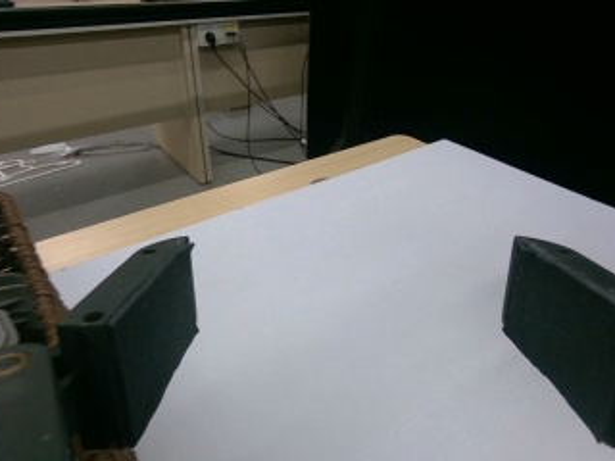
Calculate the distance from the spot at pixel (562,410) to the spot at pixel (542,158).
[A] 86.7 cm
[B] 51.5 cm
[A]
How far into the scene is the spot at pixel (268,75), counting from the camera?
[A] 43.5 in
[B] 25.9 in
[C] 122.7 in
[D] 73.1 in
[D]
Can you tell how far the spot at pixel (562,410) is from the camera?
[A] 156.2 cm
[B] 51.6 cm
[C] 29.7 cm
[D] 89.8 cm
[C]
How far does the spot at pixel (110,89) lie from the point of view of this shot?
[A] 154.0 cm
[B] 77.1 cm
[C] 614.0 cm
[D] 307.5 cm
[A]
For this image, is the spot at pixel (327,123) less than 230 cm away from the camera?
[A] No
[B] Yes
[B]
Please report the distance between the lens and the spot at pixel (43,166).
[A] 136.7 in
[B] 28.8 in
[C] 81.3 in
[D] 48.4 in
[C]
